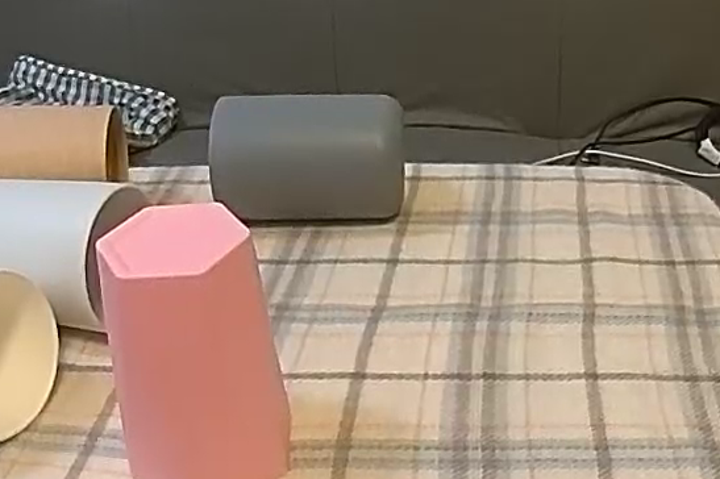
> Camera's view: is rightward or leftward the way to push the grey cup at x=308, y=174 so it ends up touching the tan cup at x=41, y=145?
Leftward.
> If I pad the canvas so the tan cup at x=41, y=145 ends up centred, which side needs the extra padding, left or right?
Left.
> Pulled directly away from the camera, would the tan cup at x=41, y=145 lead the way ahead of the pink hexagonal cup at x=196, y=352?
Yes.
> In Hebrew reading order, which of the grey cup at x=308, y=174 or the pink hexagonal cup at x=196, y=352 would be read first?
The grey cup.
